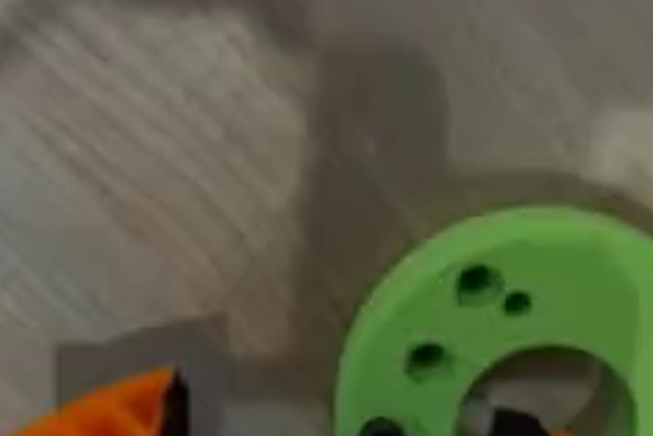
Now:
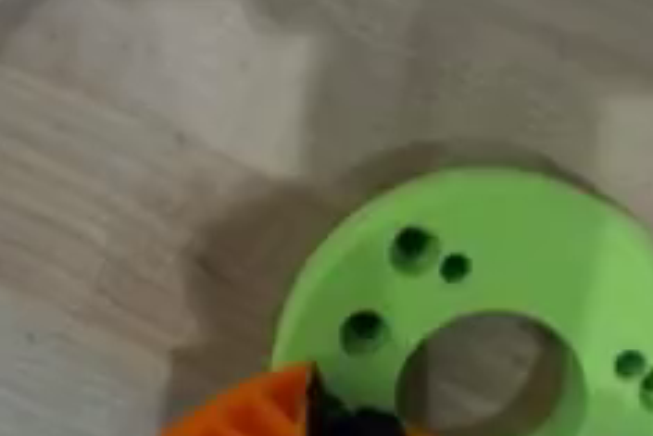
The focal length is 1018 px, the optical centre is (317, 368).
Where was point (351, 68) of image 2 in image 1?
[541, 202]
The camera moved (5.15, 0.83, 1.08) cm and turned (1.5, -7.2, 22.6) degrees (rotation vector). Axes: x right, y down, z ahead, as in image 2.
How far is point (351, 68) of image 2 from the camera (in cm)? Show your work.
Match in image 1: (541, 202)
Lens distortion: small
Corrected for the turn = (541, 202) rotated by (-1.5, 7.2, -22.6) degrees = (595, 123)
Parallax in x = 595 − 351 = 244 px
Pixels from centre = 595 − 317 = 278 px
Depth = (focal length × move right − pixels from centre × move ahead) ÷ parallax = (1018 × 5.15 − 278 × 1.08) ÷ 244 = (5242.7 − 300.24) ÷ 244 = 4942.46 ÷ 244 = 20.3 cm
